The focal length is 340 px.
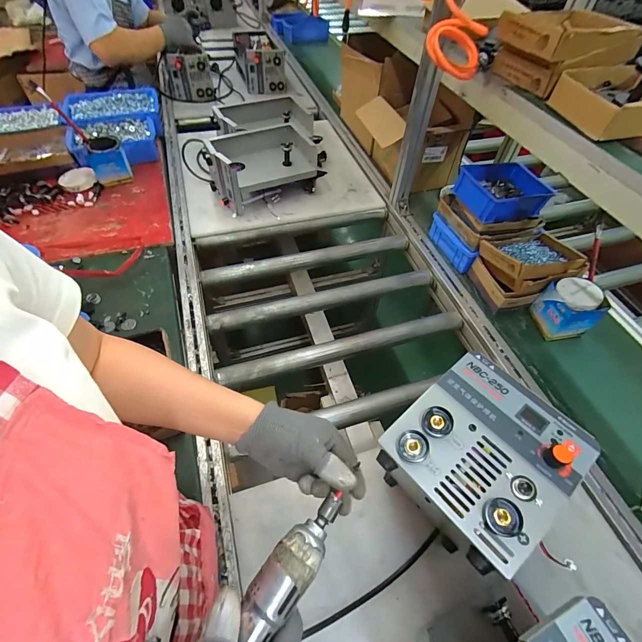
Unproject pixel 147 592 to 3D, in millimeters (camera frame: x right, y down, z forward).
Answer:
(-126, 197, 245)

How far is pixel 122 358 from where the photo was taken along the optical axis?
375 mm

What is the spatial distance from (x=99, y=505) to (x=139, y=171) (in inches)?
44.30

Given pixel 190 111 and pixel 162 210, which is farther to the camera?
pixel 190 111

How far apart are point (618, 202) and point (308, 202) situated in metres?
0.765

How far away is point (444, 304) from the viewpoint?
0.891 metres

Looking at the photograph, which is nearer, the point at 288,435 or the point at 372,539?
the point at 288,435

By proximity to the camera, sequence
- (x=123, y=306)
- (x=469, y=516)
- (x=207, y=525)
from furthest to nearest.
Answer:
1. (x=123, y=306)
2. (x=207, y=525)
3. (x=469, y=516)

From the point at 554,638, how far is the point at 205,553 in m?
0.346

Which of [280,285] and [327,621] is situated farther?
[280,285]

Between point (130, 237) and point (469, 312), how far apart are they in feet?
2.923

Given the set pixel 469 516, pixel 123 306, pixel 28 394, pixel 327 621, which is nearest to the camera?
pixel 28 394

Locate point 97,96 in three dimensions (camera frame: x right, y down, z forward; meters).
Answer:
(-0.774, -0.775, 1.171)

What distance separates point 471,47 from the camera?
62.7 cm

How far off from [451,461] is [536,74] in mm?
663

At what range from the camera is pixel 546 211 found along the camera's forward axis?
1114mm

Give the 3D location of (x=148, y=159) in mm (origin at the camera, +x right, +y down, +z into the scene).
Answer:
(-555, -518, 1087)

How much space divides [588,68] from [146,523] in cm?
86.6

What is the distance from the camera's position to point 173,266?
87.1cm

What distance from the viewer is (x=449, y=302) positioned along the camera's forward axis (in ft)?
2.883

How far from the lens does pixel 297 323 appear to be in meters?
1.416

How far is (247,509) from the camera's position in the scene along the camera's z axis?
555 millimetres

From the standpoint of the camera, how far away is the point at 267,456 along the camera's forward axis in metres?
0.365
